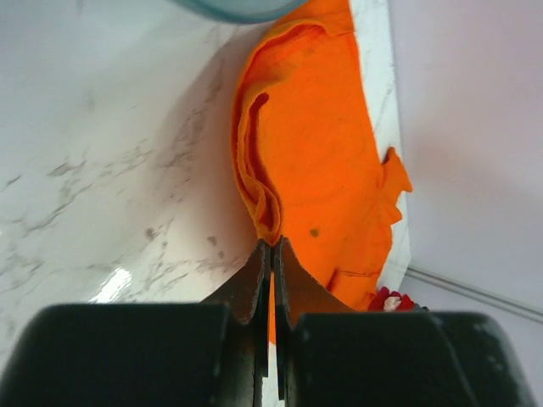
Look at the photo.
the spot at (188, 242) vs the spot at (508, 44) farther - the spot at (508, 44)
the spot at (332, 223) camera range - 451 mm
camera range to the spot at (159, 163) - 222 mm
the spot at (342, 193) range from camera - 454 mm
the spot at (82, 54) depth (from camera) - 169 mm
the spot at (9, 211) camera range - 161 mm
